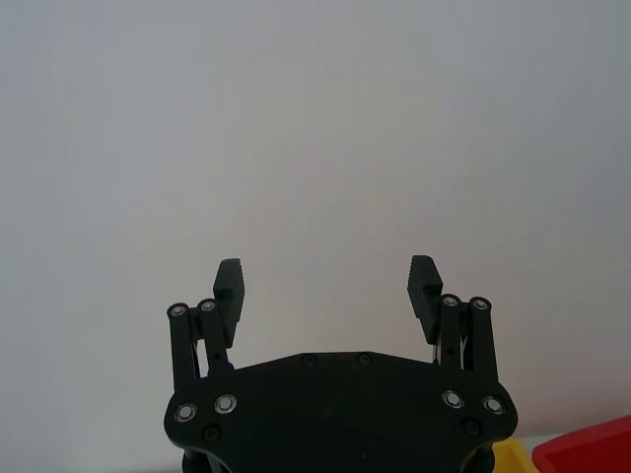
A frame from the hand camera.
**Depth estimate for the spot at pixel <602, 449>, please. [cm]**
37.5 centimetres

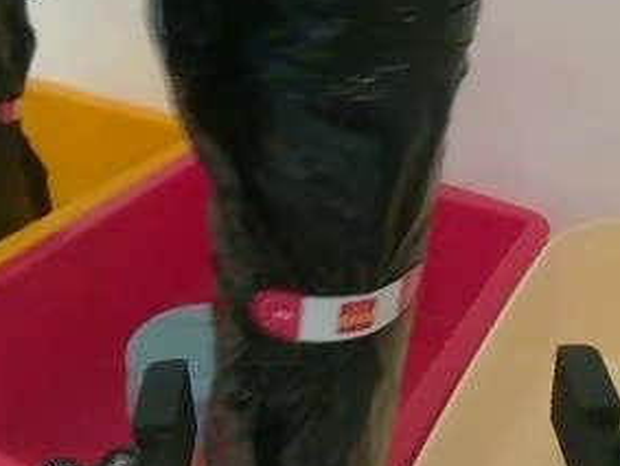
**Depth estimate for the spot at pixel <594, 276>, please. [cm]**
38.2 centimetres

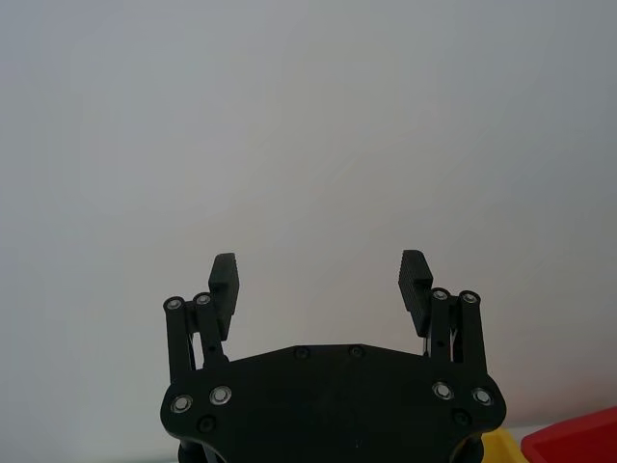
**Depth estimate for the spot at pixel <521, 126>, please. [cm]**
37.1 centimetres

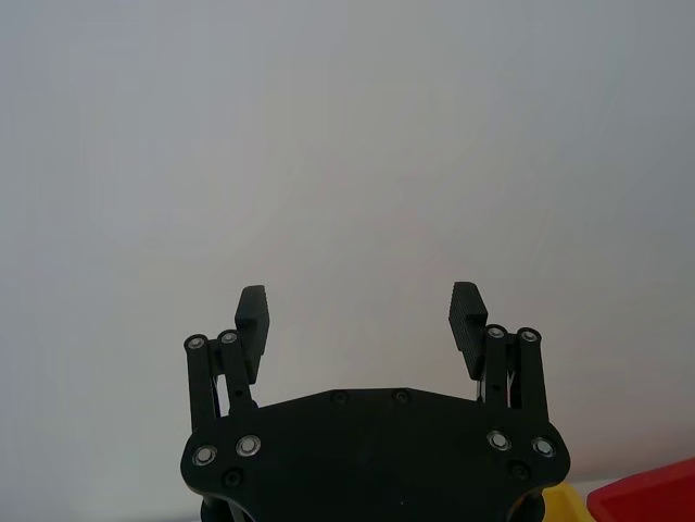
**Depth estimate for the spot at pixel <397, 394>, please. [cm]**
11.6 centimetres

